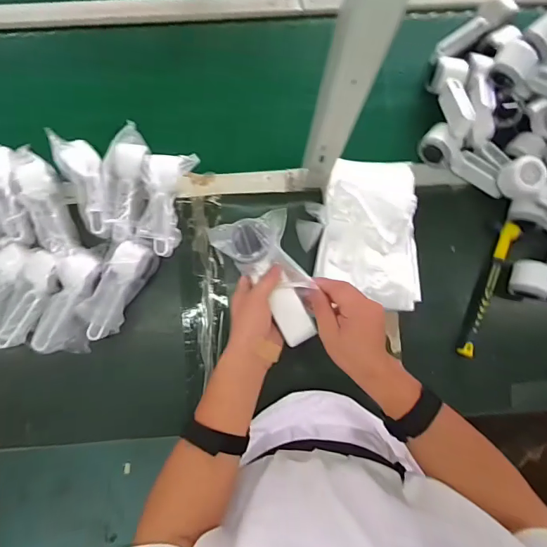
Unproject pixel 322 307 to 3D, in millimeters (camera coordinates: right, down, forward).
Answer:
(56, 39, 482)

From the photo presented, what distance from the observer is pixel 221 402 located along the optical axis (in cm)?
47.5

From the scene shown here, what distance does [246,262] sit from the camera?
20.59 inches

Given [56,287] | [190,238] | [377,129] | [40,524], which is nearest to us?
[56,287]

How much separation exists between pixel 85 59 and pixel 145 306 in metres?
0.546

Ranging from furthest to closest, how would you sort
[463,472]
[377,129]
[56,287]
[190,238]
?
1. [377,129]
2. [190,238]
3. [56,287]
4. [463,472]

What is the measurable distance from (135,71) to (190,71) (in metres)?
0.095

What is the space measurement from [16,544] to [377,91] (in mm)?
1615

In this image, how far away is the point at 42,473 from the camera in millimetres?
1367

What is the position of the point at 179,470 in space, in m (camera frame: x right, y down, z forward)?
(-0.102, 0.214, 0.455)

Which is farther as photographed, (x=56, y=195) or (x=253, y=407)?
(x=56, y=195)

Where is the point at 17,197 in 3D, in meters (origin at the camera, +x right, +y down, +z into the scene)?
(-0.411, -0.122, 0.673)

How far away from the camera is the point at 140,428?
722mm

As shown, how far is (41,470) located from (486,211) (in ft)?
4.913

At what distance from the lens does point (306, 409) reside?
594mm

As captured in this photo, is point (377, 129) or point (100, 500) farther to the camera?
point (100, 500)

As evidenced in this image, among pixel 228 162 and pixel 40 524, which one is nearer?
pixel 228 162

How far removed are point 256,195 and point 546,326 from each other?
0.543 m

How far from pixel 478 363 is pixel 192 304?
49.9 centimetres

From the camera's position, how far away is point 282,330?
51.5 centimetres

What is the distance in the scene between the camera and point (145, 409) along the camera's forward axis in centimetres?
72.8

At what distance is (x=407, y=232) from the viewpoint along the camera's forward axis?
69.9cm

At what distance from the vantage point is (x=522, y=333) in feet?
2.304
